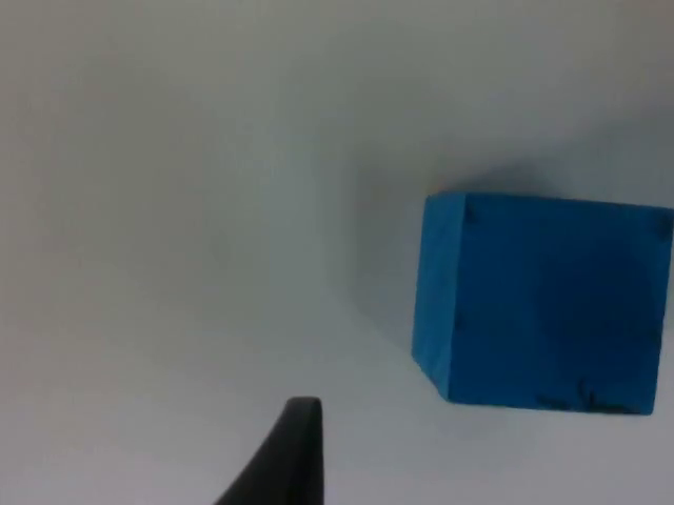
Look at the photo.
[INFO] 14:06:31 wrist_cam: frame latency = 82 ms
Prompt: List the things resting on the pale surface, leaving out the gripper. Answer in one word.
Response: Block

Prompt: What is the distance between the camera and the surface at (160,130)? (in centimeters) Just the number.
Response: 18.9

Prompt: What depth would a depth sensor at the camera report for the white table near (170,189)? (in centimeters) Just the number.
Response: 19.0

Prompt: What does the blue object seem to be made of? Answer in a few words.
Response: Possibly painted wood or plastic

Prompt: What distance is the surface at (418,185) from the camera at? (in centimeters) Just the number.
Response: 19.5

Prompt: If you stretched a string from the white table near (170,189) straight to the surface at (418,185), how long would it be? (in centimeters) Just the number.
Response: 7.4

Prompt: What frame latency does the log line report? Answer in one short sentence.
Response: The frame latency is 82 ms.

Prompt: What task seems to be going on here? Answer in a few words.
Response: Probably picking up a block

